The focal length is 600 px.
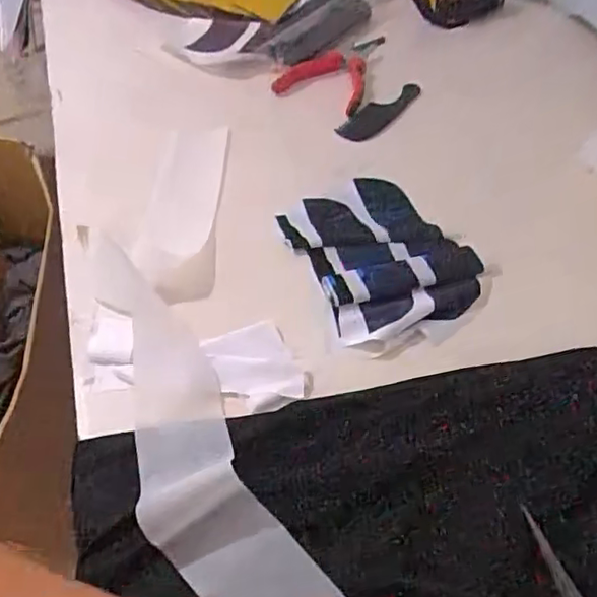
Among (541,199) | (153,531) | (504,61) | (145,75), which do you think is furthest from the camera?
(504,61)

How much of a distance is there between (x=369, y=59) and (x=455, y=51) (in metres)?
0.216

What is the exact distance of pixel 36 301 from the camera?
0.998 meters

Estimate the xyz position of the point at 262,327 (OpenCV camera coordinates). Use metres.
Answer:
(-0.030, 0.024, 0.507)

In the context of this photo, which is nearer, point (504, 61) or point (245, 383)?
point (245, 383)

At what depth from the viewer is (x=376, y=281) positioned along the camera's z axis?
21.83 inches

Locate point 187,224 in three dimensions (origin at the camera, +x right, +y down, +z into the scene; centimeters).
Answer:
(-22.5, -14.9, 122.0)

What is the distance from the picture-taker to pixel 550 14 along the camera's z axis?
101.3 cm

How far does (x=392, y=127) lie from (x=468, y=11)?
0.467m

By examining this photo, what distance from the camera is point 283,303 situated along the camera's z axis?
1.744 feet

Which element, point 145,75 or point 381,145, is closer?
point 381,145

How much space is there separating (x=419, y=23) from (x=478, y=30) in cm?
10.2

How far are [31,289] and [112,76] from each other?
369 mm

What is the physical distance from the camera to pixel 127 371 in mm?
475

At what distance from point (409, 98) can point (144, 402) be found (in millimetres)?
535

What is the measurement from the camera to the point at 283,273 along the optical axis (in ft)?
1.793

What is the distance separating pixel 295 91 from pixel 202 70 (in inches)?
5.44

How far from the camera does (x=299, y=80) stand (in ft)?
2.612

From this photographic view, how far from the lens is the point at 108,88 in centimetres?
99.5

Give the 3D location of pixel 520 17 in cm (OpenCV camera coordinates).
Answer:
(37.1, -46.9, 100.9)

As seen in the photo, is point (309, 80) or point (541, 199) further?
point (309, 80)

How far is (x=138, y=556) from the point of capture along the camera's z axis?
40.1 cm

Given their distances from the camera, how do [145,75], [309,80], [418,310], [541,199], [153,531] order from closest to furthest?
[153,531]
[418,310]
[541,199]
[309,80]
[145,75]
